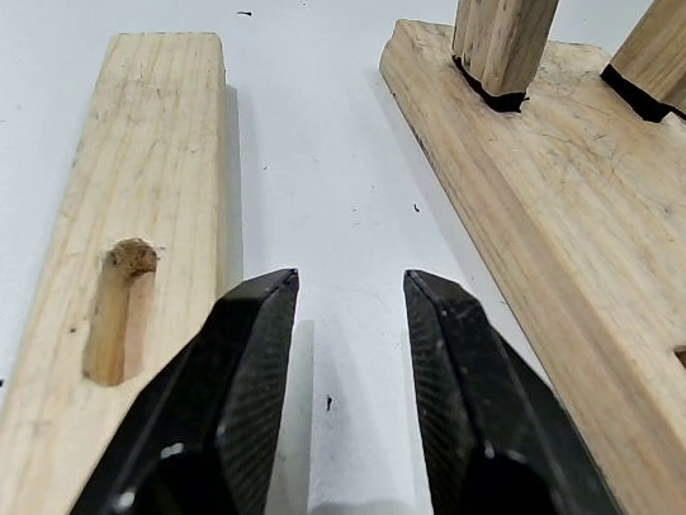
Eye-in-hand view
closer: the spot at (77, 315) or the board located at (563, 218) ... the spot at (77, 315)
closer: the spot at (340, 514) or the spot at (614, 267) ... the spot at (340, 514)
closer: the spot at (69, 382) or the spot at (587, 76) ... the spot at (69, 382)
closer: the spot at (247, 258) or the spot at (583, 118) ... the spot at (247, 258)
